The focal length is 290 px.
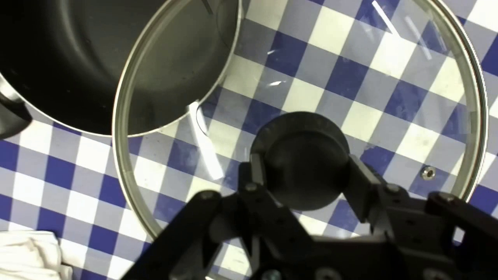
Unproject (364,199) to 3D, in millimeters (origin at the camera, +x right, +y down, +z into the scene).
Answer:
(55, 28, 136)

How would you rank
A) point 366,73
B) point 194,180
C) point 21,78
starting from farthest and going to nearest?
point 194,180 → point 366,73 → point 21,78

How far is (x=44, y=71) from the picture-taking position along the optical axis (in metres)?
0.326

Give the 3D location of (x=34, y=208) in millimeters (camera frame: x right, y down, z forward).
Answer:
(-321, 102, 427)

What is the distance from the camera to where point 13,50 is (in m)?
0.300

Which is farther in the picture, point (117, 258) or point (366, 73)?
point (117, 258)

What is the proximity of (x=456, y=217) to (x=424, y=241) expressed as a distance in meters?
0.031

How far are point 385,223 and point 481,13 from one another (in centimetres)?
35.9

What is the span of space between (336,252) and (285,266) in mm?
20

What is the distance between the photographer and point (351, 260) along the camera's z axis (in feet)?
0.289

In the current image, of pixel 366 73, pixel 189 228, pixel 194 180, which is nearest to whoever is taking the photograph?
pixel 189 228

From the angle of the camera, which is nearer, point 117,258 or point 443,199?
point 443,199

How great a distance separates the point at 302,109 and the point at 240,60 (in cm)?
10.1

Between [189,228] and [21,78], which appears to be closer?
[189,228]

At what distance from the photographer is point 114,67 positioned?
14.13 inches

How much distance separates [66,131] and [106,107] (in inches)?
3.55

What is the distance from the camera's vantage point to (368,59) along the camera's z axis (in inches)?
13.71

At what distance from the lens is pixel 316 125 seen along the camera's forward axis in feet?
0.522

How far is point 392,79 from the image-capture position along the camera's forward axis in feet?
1.161

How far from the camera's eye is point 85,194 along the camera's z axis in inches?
16.40

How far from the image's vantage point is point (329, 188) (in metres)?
0.153

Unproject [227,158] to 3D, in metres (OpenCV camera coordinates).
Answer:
(-0.030, 0.025, 0.394)

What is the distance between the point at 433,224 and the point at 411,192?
1.086 ft
